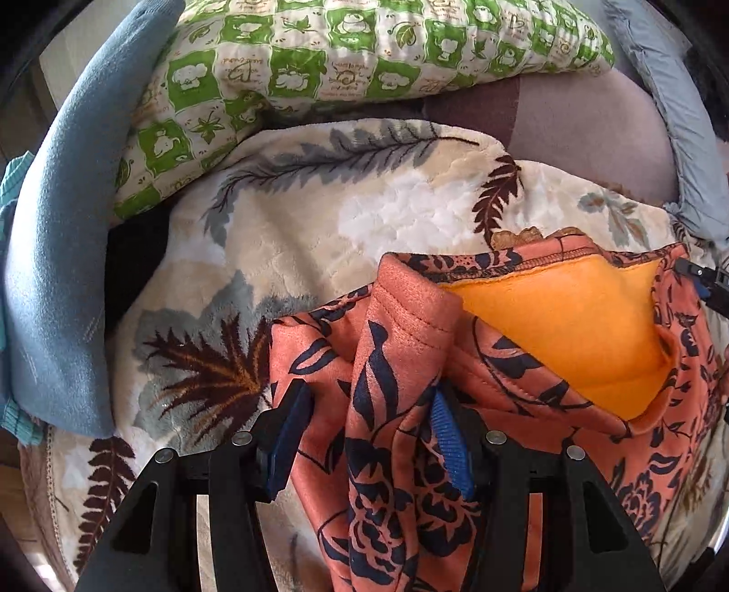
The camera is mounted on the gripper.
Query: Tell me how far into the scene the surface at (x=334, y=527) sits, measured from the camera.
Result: about 9.6 centimeters
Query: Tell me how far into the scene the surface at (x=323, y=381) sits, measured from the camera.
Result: about 12.3 centimeters
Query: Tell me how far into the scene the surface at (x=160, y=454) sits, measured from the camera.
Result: about 6.3 centimeters
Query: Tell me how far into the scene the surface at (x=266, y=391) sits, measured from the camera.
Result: about 15.9 centimeters
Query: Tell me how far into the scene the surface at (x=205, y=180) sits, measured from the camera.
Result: about 21.2 centimeters
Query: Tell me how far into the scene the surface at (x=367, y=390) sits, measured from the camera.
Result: about 10.6 centimeters
